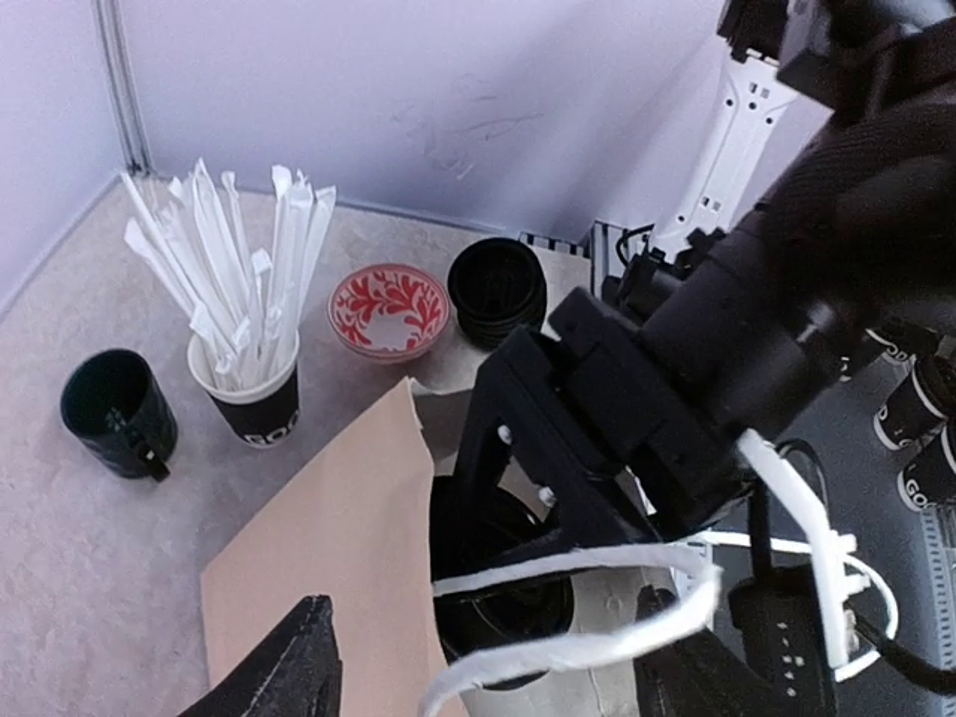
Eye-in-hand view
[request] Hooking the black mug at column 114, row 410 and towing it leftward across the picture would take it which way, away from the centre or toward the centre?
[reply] away from the centre
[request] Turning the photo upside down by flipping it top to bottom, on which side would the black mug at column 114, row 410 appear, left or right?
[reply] left
